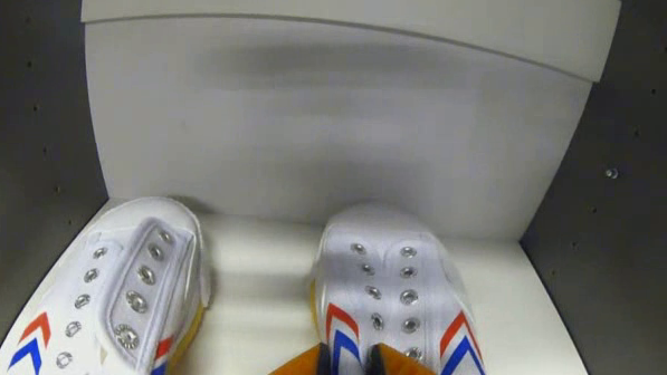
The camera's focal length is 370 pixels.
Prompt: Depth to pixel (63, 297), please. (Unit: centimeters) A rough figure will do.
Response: 13 cm.

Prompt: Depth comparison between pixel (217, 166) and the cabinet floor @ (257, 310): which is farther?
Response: Pixel (217, 166).

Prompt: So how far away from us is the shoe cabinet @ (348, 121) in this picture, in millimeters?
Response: 229 mm.

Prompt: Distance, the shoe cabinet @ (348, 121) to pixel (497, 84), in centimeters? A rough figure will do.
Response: 10 cm.

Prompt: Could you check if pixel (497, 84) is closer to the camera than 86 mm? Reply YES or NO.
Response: NO.

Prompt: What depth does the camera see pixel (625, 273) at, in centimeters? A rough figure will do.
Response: 15 cm.

